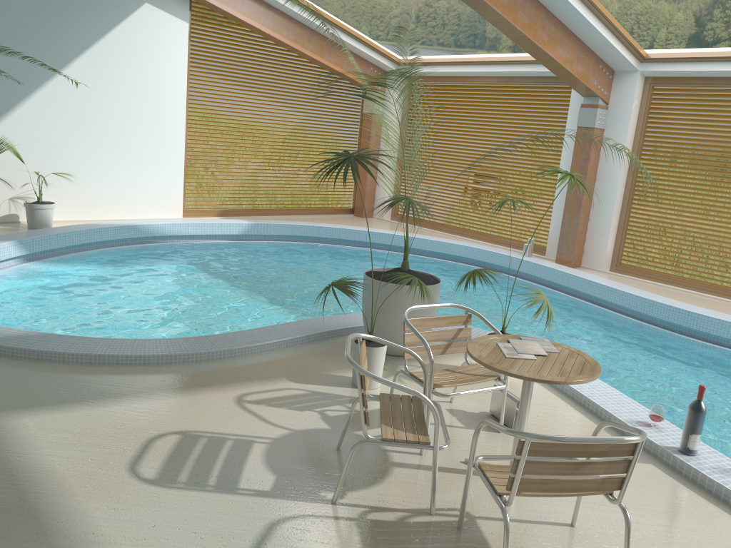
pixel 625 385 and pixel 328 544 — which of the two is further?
pixel 625 385

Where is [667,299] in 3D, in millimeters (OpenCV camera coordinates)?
(3879, 325, 8123)

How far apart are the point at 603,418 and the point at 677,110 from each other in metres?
6.82

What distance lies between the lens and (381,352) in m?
4.50

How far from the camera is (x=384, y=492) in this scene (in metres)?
3.26

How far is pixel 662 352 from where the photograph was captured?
6981mm

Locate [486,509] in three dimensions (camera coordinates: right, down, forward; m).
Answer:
(0.61, 1.19, 3.20)

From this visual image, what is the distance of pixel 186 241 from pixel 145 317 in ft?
14.0

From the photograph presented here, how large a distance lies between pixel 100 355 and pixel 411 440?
101 inches

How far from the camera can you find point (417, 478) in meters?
3.43

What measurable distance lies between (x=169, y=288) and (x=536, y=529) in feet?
18.6

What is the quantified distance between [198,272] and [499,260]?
4.86 m

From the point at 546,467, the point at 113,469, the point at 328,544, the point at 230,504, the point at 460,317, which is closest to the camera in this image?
the point at 546,467

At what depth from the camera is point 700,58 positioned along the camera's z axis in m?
8.62

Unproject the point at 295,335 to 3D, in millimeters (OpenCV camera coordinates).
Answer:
(-590, 518, 5309)

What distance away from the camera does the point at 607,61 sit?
366 inches

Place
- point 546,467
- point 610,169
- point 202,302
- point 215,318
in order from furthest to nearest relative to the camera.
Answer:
point 610,169 > point 202,302 > point 215,318 > point 546,467

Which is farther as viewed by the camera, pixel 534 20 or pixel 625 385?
pixel 534 20

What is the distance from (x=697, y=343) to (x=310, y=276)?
4.98 metres

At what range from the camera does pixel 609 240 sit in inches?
391

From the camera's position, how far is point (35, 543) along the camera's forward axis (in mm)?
2636

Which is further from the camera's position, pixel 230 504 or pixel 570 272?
pixel 570 272

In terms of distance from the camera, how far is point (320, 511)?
9.98 feet
